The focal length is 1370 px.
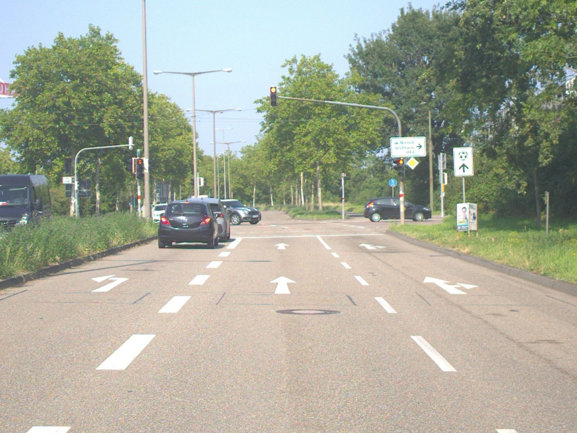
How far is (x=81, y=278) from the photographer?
2520cm

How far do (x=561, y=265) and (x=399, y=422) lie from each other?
53.5 ft

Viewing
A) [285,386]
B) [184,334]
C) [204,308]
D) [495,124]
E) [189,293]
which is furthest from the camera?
[495,124]

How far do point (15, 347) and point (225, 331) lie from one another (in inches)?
102

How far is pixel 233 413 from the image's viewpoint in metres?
9.64

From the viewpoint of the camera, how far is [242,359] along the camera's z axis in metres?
12.9

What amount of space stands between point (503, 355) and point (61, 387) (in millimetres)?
4689

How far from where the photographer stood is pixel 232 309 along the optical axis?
18661mm

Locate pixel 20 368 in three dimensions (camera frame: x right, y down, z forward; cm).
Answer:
(-235, 133, 1203)

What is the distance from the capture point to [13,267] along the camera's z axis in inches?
897

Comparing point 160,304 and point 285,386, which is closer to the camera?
point 285,386

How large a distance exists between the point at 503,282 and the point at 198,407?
15.7 m

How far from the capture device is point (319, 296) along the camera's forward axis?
21.1m

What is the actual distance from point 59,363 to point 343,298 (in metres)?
9.06

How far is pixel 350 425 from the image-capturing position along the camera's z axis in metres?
9.29

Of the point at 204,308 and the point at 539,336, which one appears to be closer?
the point at 539,336

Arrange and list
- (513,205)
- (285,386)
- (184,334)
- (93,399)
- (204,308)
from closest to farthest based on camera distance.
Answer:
(93,399)
(285,386)
(184,334)
(204,308)
(513,205)

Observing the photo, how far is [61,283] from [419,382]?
1351cm

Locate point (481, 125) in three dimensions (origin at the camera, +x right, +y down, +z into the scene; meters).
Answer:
(6.65, -3.11, 47.49)

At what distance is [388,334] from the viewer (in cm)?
1534

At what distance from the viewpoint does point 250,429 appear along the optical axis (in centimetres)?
904

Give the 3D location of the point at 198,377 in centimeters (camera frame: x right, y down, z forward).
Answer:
(-76, 135, 1162)

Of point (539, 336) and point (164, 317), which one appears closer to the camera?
point (539, 336)
